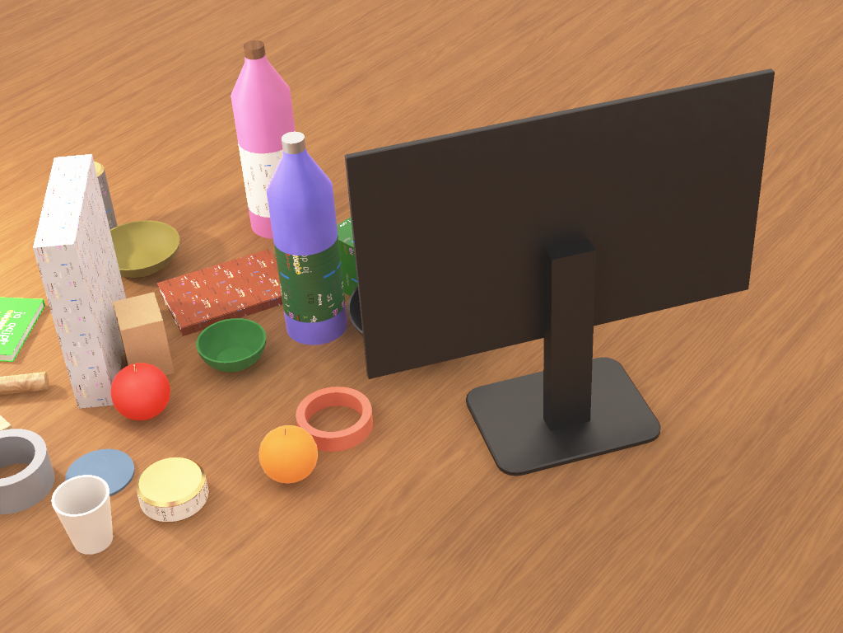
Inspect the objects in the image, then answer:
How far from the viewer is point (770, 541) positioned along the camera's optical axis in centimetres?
158.5

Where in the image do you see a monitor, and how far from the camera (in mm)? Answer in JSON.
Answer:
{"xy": [557, 250], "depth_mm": 1582}

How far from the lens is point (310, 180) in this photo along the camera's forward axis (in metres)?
1.769

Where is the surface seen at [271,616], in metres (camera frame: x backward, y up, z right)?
(-1.537, -0.339, -0.170)

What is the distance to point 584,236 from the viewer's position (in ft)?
5.237

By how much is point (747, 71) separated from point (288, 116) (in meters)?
0.918

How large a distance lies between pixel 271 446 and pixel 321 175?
0.367 m

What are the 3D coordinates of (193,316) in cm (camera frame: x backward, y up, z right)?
(-195.3, -0.1, -32.7)

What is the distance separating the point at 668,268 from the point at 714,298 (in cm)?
30.8

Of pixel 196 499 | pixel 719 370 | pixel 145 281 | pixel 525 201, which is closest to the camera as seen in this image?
pixel 525 201

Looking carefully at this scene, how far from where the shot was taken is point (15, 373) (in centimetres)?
189.8

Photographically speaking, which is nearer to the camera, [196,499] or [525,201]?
[525,201]

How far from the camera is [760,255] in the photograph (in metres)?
2.023

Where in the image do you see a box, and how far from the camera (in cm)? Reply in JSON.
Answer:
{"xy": [143, 332], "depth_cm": 182.3}

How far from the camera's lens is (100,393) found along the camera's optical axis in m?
1.819

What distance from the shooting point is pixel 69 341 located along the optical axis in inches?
69.33

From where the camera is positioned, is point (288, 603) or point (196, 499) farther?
point (196, 499)

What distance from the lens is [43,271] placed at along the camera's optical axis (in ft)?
5.545

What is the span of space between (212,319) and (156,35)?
0.966 m
